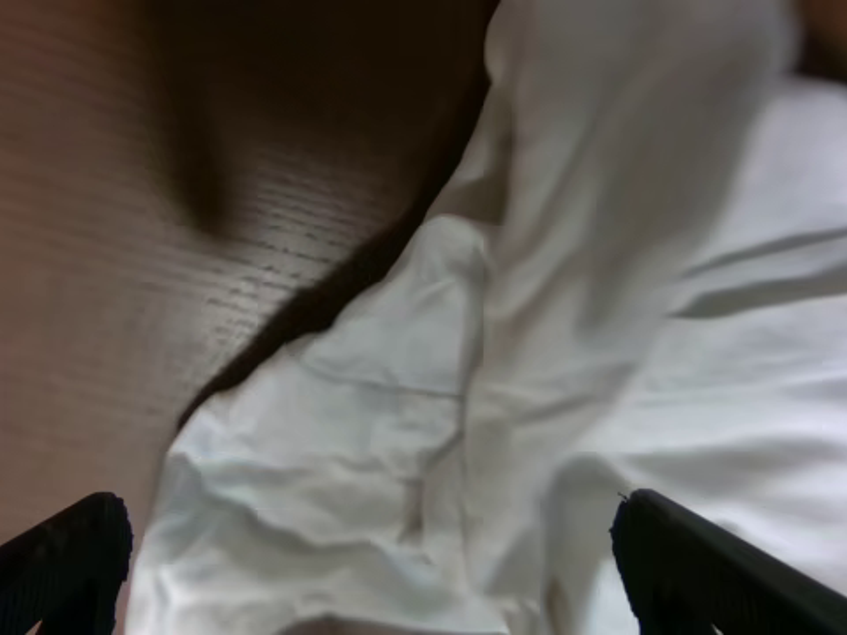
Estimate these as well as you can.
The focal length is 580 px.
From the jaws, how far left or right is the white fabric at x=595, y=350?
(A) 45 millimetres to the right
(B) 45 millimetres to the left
A

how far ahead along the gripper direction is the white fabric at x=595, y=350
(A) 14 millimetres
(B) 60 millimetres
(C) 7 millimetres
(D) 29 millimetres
D

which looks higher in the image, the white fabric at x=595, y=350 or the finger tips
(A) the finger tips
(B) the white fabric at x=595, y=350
B

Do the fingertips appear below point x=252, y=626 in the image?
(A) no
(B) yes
A

